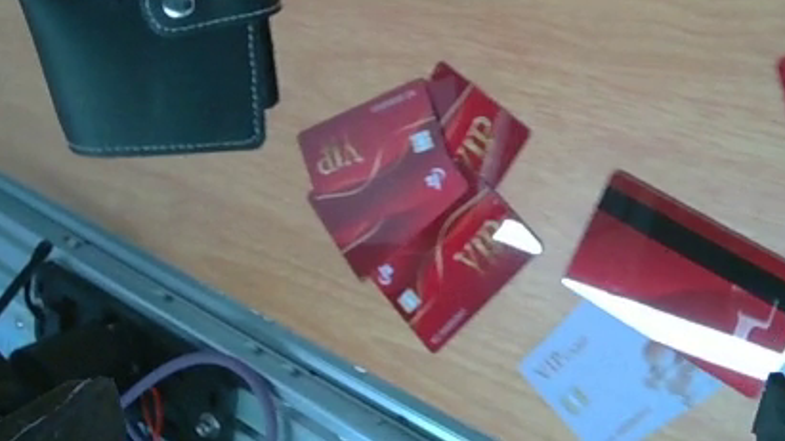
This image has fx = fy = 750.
[request] For the red VIP credit card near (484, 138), the stationary target, which direction must the metal snap stud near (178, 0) be moved horizontally in the image? Format: JSON
[reply] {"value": "right"}
[request] For the metal snap stud to reach the red VIP credit card, which vertical direction in the image does it need to move? Format: JSON
[reply] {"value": "down"}
